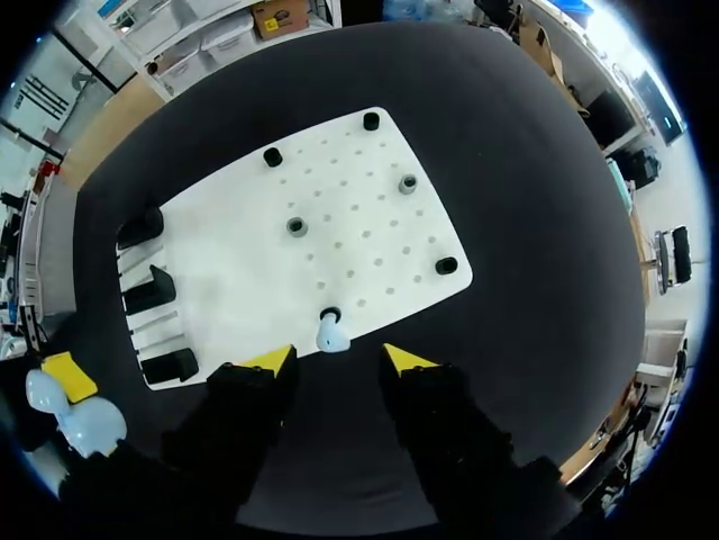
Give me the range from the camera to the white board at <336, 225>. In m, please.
0.156m
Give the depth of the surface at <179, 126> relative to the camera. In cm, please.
18.6cm
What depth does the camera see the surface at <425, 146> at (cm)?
16.7cm
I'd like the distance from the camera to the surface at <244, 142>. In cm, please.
17.5cm
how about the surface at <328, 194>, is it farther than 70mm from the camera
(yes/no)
yes
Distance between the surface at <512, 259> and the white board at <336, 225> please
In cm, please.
13.9cm
